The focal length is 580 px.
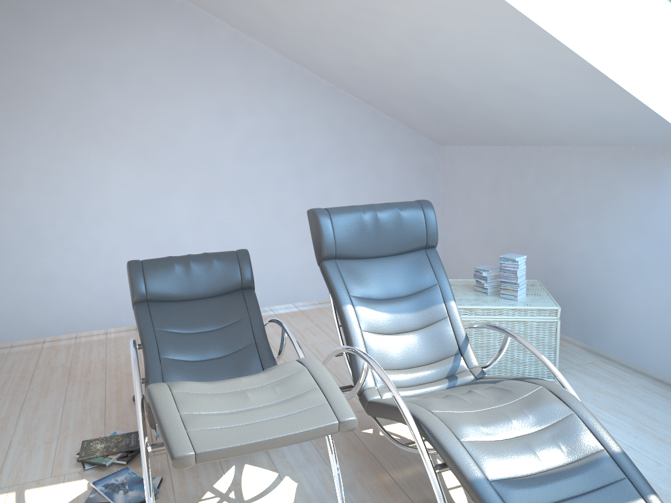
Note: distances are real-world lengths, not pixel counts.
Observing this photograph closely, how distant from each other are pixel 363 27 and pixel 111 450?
2956mm

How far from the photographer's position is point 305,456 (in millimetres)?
3035

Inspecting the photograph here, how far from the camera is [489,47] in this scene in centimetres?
329

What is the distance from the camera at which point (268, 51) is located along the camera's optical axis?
5.22 meters

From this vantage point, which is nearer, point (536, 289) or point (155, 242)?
point (536, 289)

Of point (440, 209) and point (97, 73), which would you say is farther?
point (440, 209)

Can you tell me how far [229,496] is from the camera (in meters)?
2.72

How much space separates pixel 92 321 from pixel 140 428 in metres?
2.99

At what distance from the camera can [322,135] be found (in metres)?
5.53

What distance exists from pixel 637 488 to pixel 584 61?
2.04 metres

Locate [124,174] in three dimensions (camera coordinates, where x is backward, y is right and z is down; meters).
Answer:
(-4.97, -1.81, -0.66)

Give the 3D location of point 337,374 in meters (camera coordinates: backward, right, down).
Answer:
(-4.07, 0.01, 0.86)

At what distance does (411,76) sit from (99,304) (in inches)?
128

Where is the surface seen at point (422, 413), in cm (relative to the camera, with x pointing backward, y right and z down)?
(-229, 34, 64)

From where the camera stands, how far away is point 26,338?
4.91 meters

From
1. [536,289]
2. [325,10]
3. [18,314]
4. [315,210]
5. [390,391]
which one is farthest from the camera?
[18,314]

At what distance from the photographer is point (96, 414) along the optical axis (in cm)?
359

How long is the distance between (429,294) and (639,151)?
1780mm

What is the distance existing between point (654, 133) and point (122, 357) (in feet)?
13.2

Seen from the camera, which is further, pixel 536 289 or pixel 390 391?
pixel 536 289

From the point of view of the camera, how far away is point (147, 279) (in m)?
3.40

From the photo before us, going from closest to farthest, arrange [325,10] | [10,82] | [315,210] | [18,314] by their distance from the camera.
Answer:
[315,210] → [325,10] → [10,82] → [18,314]

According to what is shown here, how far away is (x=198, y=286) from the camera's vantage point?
11.5ft
